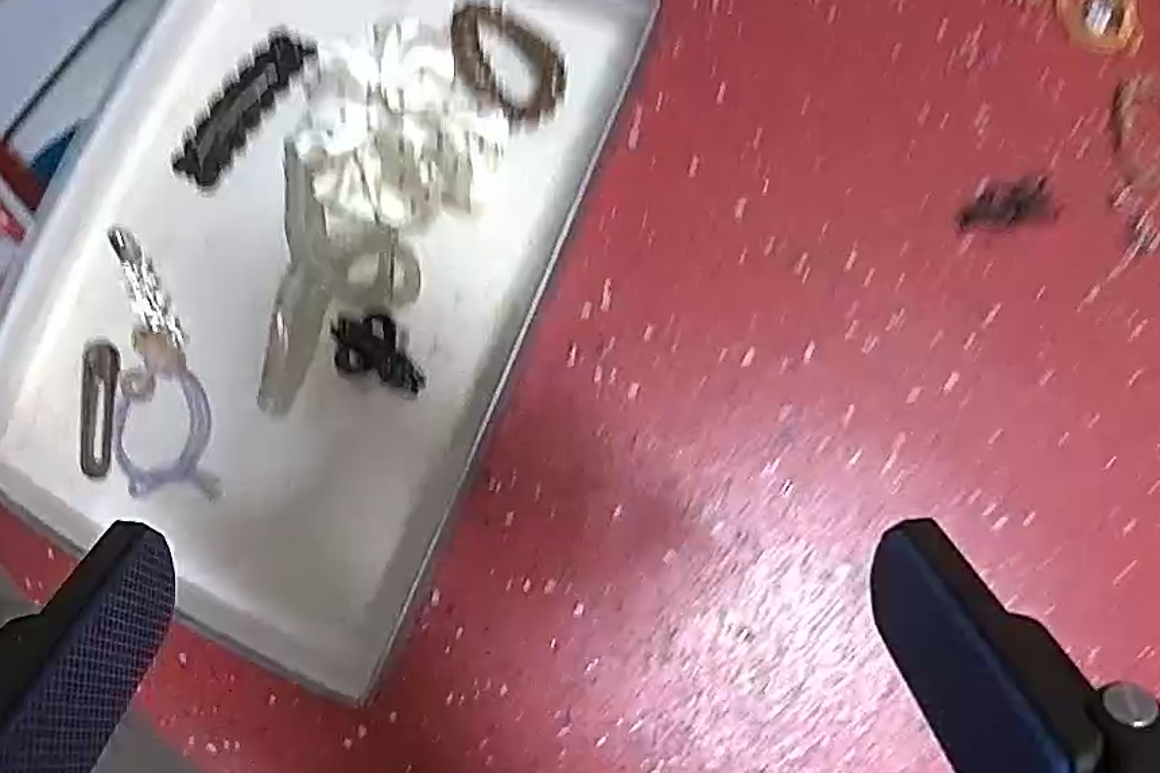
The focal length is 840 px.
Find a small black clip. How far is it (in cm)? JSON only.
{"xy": [365, 344], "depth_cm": 30.5}
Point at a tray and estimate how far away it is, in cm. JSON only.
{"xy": [306, 563], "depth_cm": 30.2}
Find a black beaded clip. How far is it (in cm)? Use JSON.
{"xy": [222, 131], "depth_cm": 34.2}
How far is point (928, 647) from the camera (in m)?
0.088
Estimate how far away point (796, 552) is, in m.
0.290
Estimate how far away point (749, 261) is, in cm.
32.0
